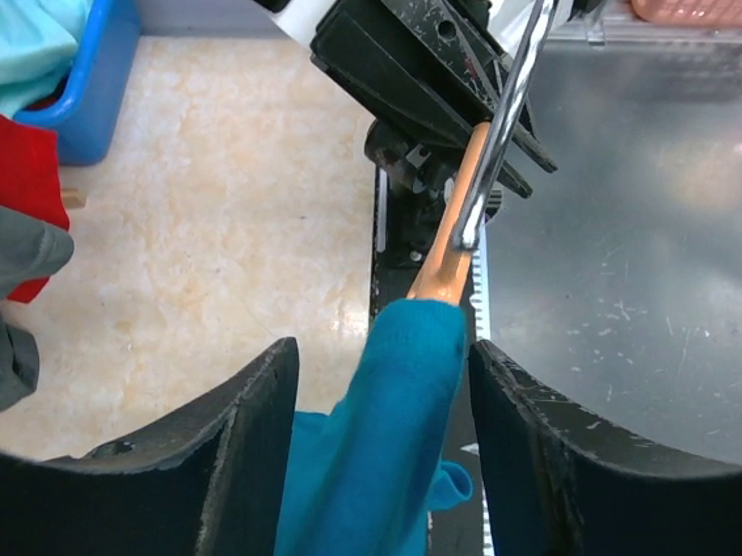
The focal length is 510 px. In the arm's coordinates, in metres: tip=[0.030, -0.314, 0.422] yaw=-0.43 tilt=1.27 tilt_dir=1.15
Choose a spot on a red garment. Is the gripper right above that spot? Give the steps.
Red garment: pixel (5, 159)
Going straight down, the gripper lands at: (384, 353)
Offset right in the picture ≈ -0.279 m
Offset up in the picture ≈ 0.187 m
Picture right, in the arm's axes = (cos(yaw), sin(yaw)) = (cos(-0.43), sin(-0.43)) = (0.909, -0.417)
Picture up, in the arm's axes = (-sin(yaw), cos(yaw)) = (0.417, 0.909)
Move = offset right * picture right + offset up * picture up = -0.279 * (0.909, -0.417) + 0.187 * (0.417, 0.909) = (-0.176, 0.286) m
New position = tip + move = (0.030, -0.314) + (-0.176, 0.286) = (-0.146, -0.028) m
Distance to move = sqrt((-0.176)^2 + 0.286^2) = 0.336 m
Lined up (within 0.02 m)? 0.336 >= 0.02, so no
